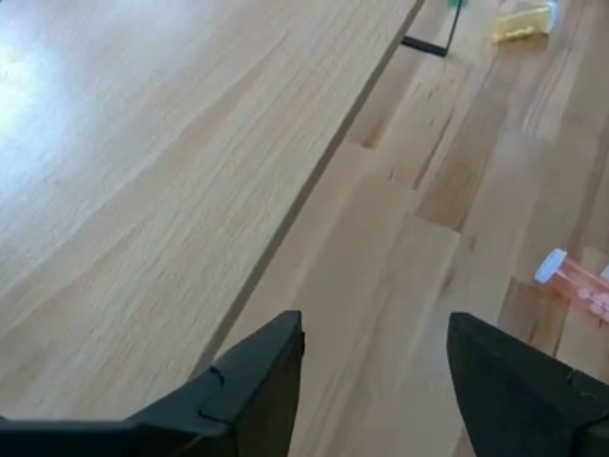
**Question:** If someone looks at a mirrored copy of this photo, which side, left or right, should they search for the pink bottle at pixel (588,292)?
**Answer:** left

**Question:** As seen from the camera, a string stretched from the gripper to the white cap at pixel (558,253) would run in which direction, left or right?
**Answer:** right

